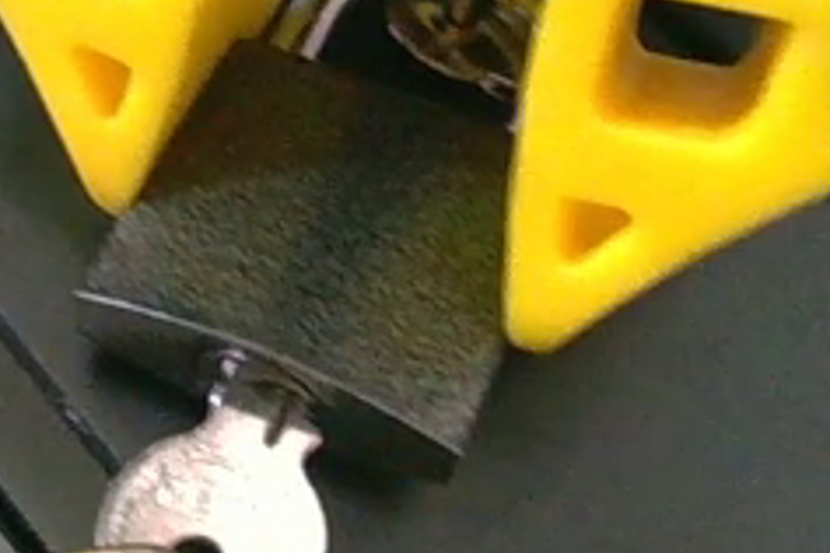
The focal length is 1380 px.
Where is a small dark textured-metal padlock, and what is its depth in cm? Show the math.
Position in the image: (306, 257)
Opposite edges: (156, 173), (503, 333)
Size in pixels = √((503 - 156)² + (333 - 173)²) = 382 px
True size ≈ 2.9 cm
Depth = focal length · true size / size in pixels = 1380 · 2.9 / 382 = 10.5 cm
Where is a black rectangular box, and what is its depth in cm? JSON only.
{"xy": [814, 474], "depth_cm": 11.9}
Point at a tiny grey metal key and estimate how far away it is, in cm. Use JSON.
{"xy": [246, 516], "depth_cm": 10.2}
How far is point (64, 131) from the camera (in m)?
0.110
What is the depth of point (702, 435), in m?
0.119
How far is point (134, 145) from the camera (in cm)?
10.7
